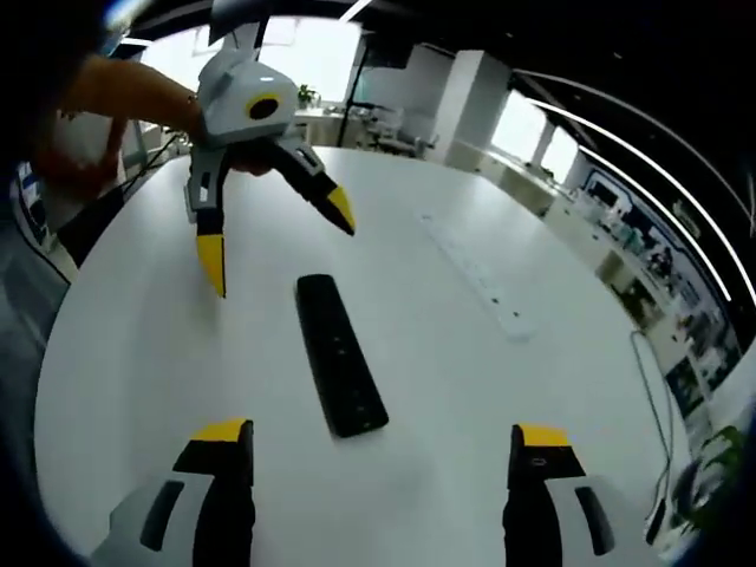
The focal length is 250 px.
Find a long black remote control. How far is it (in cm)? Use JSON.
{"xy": [350, 398], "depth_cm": 16.3}
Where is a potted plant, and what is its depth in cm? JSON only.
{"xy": [305, 95], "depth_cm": 201.5}
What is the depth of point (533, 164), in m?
3.702
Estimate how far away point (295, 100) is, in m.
0.142
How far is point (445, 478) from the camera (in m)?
0.144
